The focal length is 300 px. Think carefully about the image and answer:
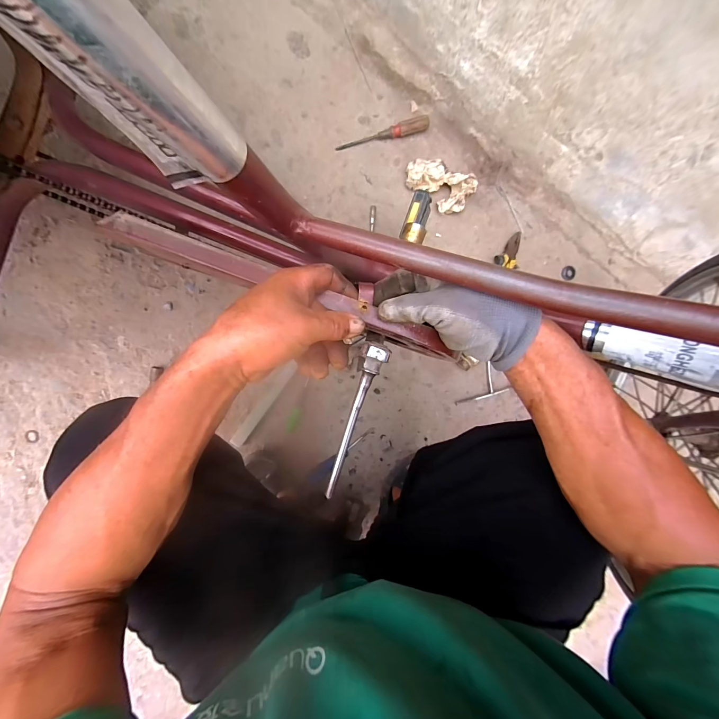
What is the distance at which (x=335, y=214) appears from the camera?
672mm

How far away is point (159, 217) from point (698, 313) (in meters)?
0.48

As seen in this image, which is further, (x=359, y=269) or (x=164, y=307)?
(x=164, y=307)

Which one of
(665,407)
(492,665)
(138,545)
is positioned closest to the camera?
(492,665)

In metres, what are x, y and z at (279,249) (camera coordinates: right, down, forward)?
(-0.095, -0.130, 0.359)

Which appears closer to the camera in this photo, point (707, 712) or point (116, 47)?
point (116, 47)

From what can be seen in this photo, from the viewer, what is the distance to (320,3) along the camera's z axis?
2.048 feet

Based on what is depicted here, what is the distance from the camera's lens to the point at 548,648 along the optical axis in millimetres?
247

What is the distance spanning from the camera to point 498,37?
0.61m

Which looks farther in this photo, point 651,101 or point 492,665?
point 651,101

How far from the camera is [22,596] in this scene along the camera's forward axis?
22.0 cm

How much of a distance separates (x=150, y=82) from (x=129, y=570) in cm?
33.2

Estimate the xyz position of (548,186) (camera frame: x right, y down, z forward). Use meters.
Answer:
(0.431, -0.396, 0.696)

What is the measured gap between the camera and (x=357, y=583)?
379 mm

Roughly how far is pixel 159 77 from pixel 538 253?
0.79m

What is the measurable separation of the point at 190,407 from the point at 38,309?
691mm

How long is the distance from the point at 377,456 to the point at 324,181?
63.5cm

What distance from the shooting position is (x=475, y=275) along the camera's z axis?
0.754ft

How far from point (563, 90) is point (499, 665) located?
939 mm

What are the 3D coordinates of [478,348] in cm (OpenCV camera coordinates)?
(10.1, -1.0, 25.9)

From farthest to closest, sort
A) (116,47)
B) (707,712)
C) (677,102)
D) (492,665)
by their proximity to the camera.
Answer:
(677,102) → (492,665) → (707,712) → (116,47)

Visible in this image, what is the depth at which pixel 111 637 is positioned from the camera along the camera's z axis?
0.769ft

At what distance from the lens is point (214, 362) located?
0.22m
